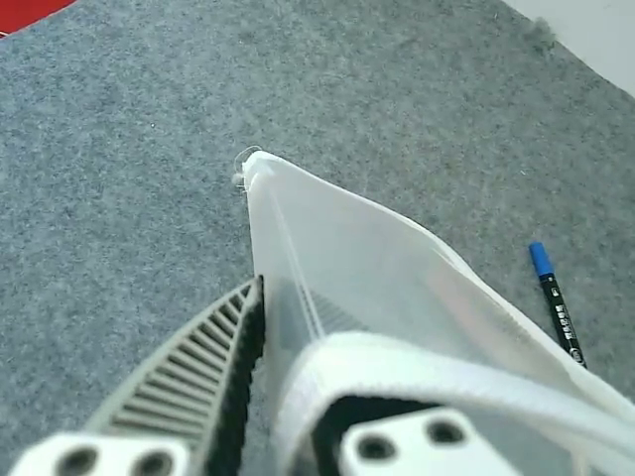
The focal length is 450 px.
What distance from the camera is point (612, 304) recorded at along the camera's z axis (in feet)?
1.117

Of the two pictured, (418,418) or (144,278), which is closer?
(418,418)

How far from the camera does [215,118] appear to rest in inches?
14.51

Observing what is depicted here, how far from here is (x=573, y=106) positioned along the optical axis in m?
0.415

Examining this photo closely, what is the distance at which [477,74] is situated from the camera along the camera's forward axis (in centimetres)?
41.7

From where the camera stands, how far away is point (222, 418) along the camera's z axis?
0.087 m

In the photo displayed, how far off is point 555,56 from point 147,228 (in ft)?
1.347

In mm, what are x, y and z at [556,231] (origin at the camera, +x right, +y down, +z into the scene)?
(192, -6, 360)

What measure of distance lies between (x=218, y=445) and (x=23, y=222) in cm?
30.6

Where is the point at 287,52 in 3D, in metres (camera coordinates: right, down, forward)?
(-0.026, -0.168, 0.403)

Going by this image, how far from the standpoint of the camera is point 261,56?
1.308 feet

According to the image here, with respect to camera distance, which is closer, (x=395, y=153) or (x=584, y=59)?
(x=395, y=153)

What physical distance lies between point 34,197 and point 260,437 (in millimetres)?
234

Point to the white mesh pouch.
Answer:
(377,269)

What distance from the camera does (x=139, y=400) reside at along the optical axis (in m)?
0.089

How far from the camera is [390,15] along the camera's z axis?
43.5cm

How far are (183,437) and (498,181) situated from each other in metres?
0.350

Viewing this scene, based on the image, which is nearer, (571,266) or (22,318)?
(22,318)
